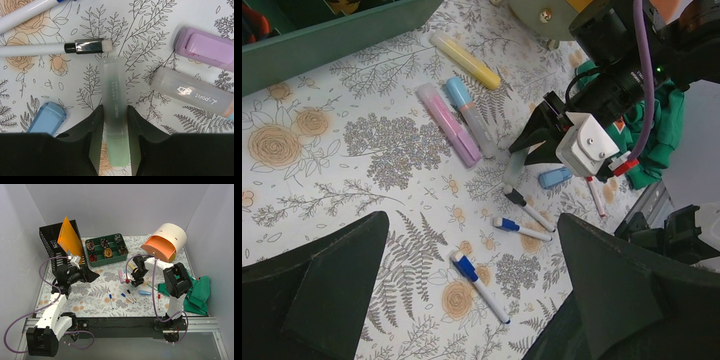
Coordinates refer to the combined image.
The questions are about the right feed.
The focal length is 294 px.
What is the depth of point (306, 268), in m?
0.08
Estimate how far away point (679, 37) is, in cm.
28.1
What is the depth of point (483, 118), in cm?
43.0
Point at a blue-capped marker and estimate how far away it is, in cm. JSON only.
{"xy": [486, 293], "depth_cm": 34.2}
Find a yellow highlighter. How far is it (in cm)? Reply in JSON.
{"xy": [465, 60], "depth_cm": 42.0}
